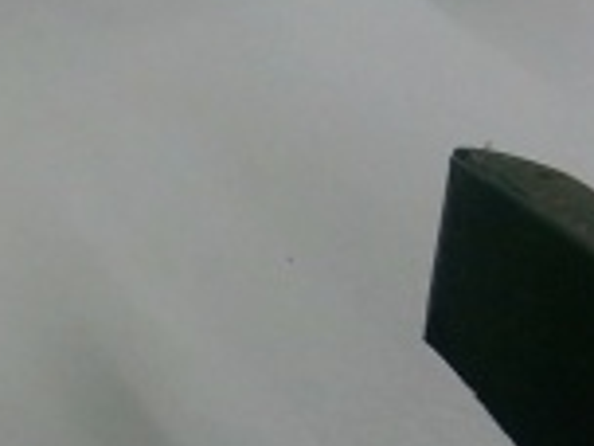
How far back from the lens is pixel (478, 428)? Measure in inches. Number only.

6.9

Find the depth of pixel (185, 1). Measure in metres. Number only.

0.227

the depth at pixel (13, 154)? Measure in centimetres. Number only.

18.6

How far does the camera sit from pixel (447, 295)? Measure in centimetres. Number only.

11.1

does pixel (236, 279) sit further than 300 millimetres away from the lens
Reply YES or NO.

NO.

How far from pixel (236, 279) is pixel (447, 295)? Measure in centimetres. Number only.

7.6

